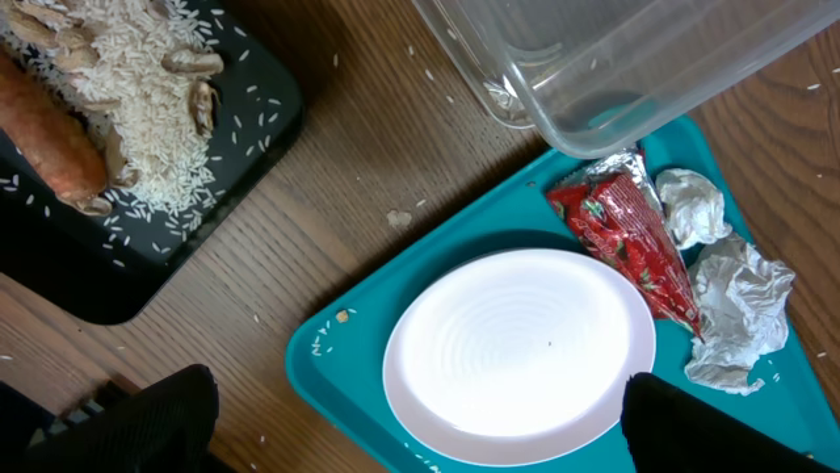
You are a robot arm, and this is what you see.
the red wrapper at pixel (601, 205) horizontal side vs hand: Right
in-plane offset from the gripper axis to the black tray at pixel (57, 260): 21.4 cm to the left and 4.9 cm down
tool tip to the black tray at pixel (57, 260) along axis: 14.5 cm
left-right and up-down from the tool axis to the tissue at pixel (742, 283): 19.1 cm to the right and 6.2 cm down
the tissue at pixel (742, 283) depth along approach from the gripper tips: 14.3 cm
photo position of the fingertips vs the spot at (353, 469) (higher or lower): Higher
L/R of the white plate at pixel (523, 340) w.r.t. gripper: Right
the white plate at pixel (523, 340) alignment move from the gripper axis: 7.2 cm to the right and 12.5 cm down
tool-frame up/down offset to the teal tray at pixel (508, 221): 3.7 cm down
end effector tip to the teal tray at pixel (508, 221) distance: 18.6 cm
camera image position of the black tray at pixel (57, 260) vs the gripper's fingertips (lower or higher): Higher
